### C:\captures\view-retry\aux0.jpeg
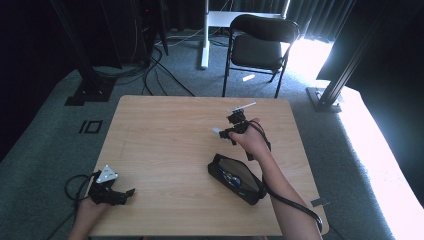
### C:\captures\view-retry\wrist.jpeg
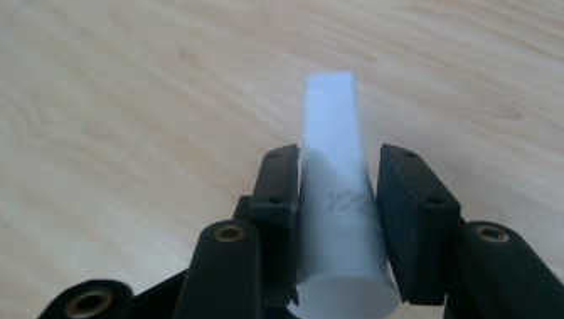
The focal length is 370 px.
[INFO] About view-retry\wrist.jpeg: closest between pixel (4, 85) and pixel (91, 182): pixel (91, 182)
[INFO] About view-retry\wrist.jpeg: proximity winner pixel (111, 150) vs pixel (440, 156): pixel (440, 156)
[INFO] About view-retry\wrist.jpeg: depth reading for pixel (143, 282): 0.241 metres
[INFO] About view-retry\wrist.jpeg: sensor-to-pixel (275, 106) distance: 0.260 metres
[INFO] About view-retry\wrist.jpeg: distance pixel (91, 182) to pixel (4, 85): 0.145 metres
